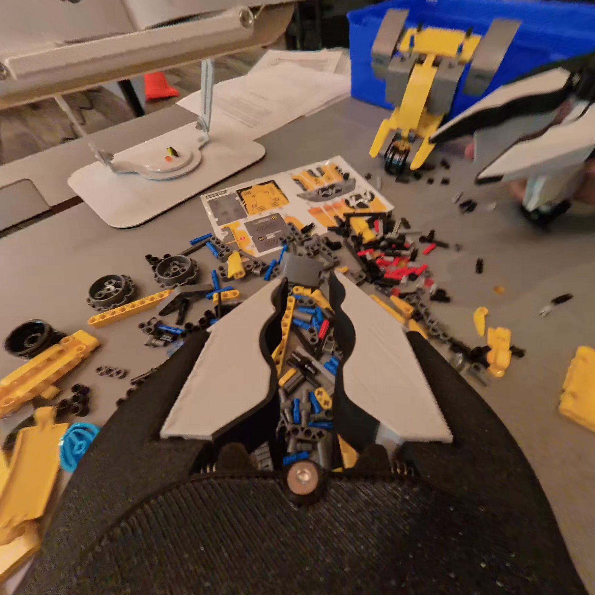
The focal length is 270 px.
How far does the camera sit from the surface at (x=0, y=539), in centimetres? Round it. about 14cm
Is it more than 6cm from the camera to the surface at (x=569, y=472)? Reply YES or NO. YES
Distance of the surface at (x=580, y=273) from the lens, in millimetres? about 236mm
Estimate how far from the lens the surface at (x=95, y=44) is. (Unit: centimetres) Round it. about 21cm
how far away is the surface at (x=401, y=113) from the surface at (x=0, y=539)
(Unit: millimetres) about 455mm
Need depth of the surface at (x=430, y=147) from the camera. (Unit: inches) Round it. about 12in
